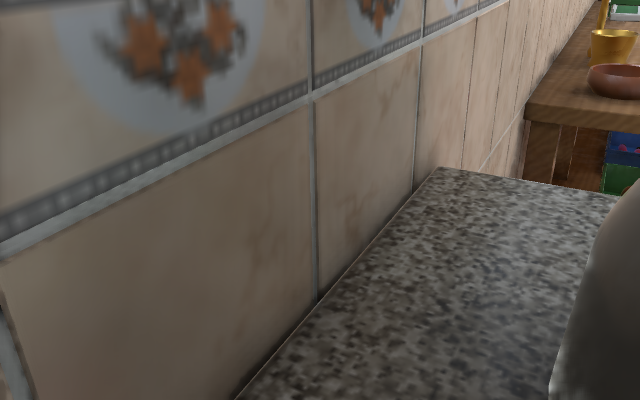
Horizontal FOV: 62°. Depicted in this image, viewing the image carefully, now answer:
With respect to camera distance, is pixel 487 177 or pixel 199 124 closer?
pixel 199 124

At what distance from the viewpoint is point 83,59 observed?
173 millimetres

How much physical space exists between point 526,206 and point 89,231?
1.323ft

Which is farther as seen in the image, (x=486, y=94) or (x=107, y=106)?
(x=486, y=94)

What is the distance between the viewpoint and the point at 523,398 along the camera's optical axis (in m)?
0.29

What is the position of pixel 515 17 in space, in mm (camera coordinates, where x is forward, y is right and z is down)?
(855, 314, -293)

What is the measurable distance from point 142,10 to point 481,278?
29.5cm

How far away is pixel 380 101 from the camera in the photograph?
410 mm

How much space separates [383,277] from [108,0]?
0.894 feet

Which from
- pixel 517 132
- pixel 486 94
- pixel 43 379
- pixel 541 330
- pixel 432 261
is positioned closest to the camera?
pixel 43 379

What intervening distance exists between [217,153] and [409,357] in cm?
16.8

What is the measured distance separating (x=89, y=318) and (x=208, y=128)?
9.2cm

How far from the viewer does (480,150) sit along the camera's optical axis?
814 millimetres

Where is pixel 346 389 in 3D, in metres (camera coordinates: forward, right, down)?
(0.295, 0.015, 0.105)

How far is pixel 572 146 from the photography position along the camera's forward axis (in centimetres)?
210.1

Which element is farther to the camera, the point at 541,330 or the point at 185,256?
the point at 541,330

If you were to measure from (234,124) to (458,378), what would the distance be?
18.7 centimetres

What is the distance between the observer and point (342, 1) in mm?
323

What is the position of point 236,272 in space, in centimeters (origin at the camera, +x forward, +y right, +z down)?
(27.9, -4.4, 3.8)

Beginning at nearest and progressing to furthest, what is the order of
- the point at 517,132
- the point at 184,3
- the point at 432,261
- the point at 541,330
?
the point at 184,3, the point at 541,330, the point at 432,261, the point at 517,132

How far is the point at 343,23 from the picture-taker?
33.0 cm

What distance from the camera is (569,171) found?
7.377ft

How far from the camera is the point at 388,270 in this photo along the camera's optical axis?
0.40m
